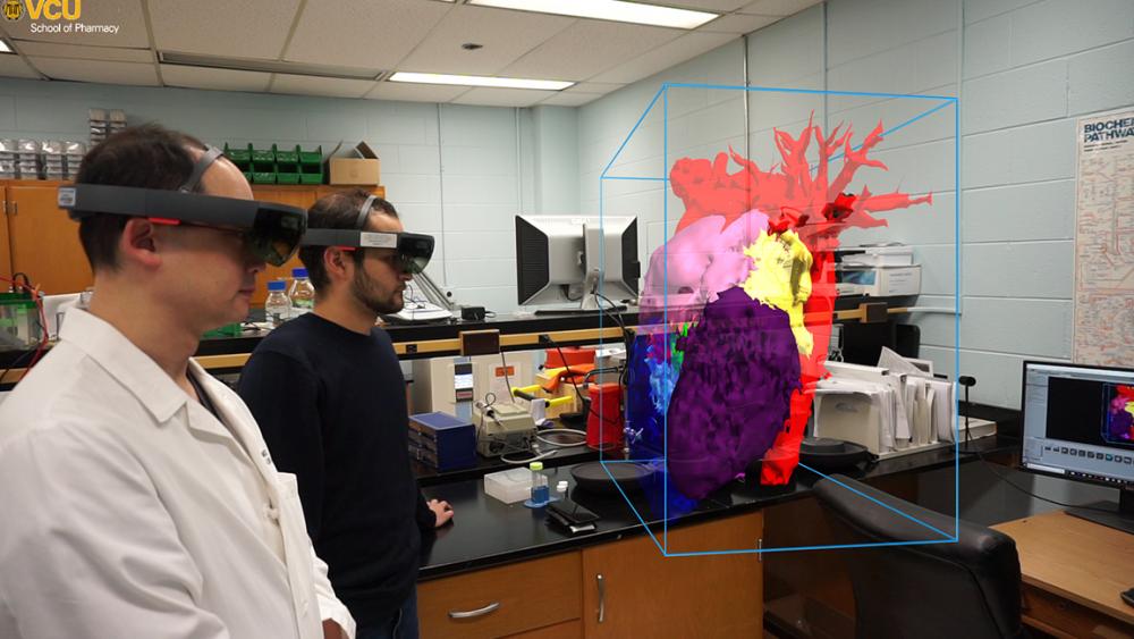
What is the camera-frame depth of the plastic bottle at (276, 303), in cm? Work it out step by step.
Edge pixels: (271, 280), (278, 325)
Real span across the line of sight ≈ 16.5 cm
Apparent span = √((278 − 271)² + (325 − 280)²) = 46 px
Focal length ≈ 690 px
Depth = focal length × real span / apparent span = 690 × 16.5 / 46 = 247.5 cm
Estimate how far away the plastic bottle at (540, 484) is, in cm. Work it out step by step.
Edge pixels: (541, 461), (537, 508)
Real span across the line of sight ≈ 13.5 cm
Apparent span = √((541 − 537)² + (508 − 461)²) = 47 px
Depth = focal length × real span / apparent span = 690 × 13.5 / 47 = 198.2 cm
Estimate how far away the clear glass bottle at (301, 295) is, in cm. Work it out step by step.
Edge pixels: (297, 267), (303, 314)
Real span across the line of sight ≈ 18.1 cm
Apparent span = √((303 − 297)² + (314 − 267)²) = 47 px
Depth = focal length × real span / apparent span = 690 × 18.1 / 47 = 265.7 cm
